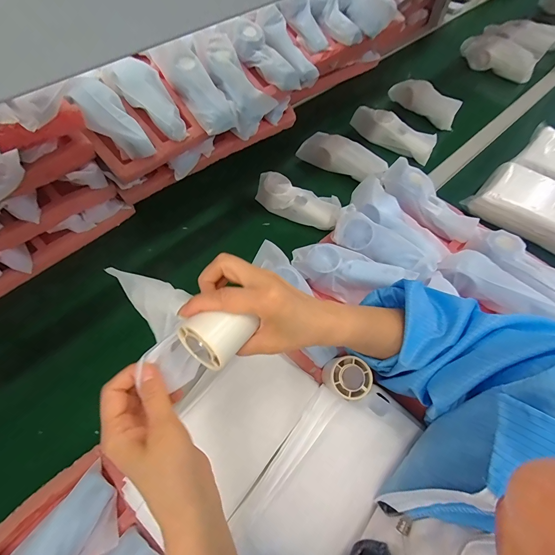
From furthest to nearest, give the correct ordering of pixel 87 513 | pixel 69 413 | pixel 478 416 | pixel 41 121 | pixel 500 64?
pixel 500 64, pixel 69 413, pixel 41 121, pixel 87 513, pixel 478 416

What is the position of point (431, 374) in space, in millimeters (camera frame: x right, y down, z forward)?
(168, 105, 334)

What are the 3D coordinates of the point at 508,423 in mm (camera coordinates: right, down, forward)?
(170, 108, 226)

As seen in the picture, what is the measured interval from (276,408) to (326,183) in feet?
1.758

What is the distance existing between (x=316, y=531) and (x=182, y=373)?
238mm

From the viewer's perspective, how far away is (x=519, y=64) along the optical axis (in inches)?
34.61

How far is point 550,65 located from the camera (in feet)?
3.290

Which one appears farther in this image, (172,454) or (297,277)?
(297,277)

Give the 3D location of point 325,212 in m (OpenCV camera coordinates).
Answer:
(0.092, -0.125, 0.593)

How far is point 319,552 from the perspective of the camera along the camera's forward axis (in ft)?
1.069

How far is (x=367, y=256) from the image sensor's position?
506mm

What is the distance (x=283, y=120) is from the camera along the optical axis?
2.299 feet

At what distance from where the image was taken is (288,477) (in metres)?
0.367

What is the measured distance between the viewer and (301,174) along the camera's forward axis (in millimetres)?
751

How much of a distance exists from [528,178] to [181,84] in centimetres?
67.6

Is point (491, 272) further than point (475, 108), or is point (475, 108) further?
point (475, 108)

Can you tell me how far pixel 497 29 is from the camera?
37.05 inches

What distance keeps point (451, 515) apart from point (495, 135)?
886 mm

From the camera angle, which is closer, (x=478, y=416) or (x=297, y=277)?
(x=478, y=416)

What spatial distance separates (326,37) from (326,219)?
1.602 feet

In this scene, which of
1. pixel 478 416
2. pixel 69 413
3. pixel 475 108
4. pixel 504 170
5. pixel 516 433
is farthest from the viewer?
pixel 475 108

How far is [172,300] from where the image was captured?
0.295m

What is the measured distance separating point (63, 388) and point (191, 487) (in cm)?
44.0
